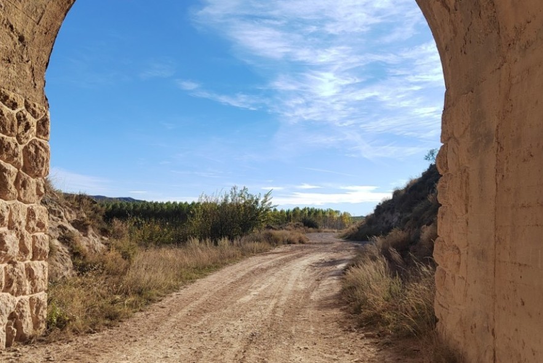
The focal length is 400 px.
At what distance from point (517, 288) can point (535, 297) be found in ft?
0.74

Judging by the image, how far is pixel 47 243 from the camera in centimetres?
585

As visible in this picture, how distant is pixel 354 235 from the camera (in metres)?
34.2

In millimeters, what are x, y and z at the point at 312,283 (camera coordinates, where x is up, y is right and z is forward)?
(-2774, 1123, 10977)

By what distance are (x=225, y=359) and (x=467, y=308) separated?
2.85 m

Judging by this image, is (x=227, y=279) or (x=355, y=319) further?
(x=227, y=279)

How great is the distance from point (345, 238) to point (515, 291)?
3228 cm

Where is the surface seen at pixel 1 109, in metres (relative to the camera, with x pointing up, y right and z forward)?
(0.90, -3.40, 5.07)

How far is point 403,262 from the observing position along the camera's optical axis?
37.0ft

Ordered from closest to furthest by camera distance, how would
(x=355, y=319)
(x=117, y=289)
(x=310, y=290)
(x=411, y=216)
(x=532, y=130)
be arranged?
(x=532, y=130) < (x=355, y=319) < (x=117, y=289) < (x=310, y=290) < (x=411, y=216)

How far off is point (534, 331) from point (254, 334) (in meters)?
4.05

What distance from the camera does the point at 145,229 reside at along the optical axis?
20938mm

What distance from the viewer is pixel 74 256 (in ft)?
30.2

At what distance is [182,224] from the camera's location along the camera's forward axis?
26.0 metres

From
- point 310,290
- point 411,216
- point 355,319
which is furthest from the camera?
point 411,216

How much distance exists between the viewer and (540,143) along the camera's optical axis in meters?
2.83

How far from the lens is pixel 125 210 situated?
33.0 m

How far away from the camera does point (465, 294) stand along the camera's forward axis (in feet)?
13.1

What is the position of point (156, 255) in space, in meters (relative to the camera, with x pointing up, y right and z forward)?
(-2.35, -3.64, 12.75)

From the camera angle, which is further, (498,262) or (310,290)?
(310,290)

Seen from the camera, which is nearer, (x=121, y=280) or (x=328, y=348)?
(x=328, y=348)

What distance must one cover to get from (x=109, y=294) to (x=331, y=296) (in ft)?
15.4

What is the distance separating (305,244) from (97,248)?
55.5 feet
